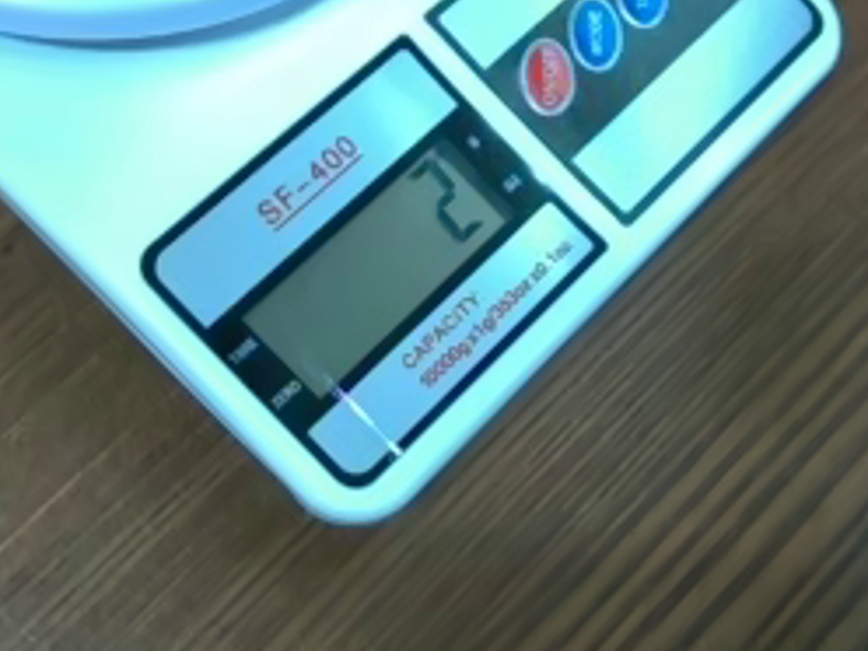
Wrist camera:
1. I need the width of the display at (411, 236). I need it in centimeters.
Around 1.9 cm.
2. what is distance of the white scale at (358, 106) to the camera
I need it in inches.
Around 8.2 in.
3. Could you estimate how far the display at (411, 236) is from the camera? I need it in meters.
Around 0.207 m.
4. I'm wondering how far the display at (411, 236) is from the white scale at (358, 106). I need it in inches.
Around 1.0 in.
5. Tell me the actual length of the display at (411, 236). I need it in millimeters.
Around 50 mm.
